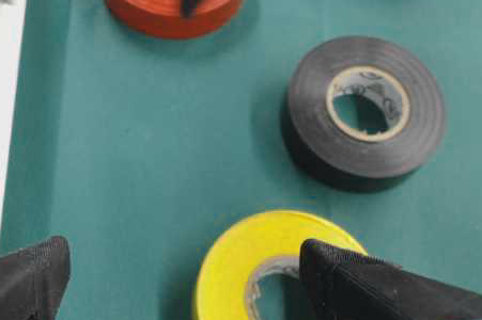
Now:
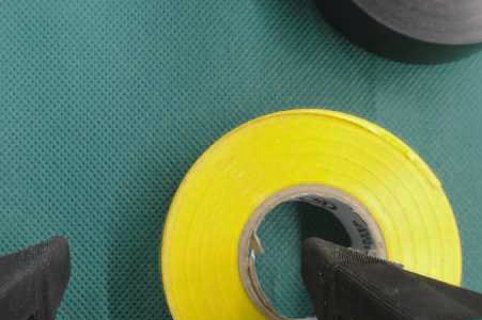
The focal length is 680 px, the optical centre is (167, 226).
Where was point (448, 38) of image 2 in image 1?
[371, 174]
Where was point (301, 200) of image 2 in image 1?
[284, 271]
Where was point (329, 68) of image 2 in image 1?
[300, 193]
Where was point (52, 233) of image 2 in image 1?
[123, 286]
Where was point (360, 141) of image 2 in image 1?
[319, 230]
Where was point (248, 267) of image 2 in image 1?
[251, 303]
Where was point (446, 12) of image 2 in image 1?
[369, 159]
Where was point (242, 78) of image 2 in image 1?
[245, 197]
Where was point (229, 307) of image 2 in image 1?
out of view
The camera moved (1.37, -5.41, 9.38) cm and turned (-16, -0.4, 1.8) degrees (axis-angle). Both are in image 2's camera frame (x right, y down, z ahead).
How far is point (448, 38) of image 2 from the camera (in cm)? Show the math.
In image 1: (371, 174)
Lens distortion: small
With the camera's turn undone = (371, 174) rotated by (16, 0.4, -1.8) degrees = (385, -34)
Parallax in y = -34 - 38 = -72 px
Pixels from centre = -34 - 226 = -260 px
Depth = (focal length * move down - pixels from centre * move ahead) / parallax = (680 * (-5.41) - (-260) * 9.38) / (-72) = (-3678.8 - (-2438.8)) / (-72) = -1240 / (-72) = 17.2 cm
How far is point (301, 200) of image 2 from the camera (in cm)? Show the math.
In image 1: (284, 271)
Lens distortion: small
With the camera's turn undone = (284, 271) rotated by (16, 0.4, -1.8) degrees = (290, 75)
Parallax in y = 75 - 200 = -125 px
Pixels from centre = 75 - 226 = -151 px
Depth = (focal length * move down - pixels from centre * move ahead) / parallax = (680 * (-5.41) - (-151) * 9.38) / (-125) = (-3678.8 - (-1416.38)) / (-125) = -2262.42 / (-125) = 18.1 cm
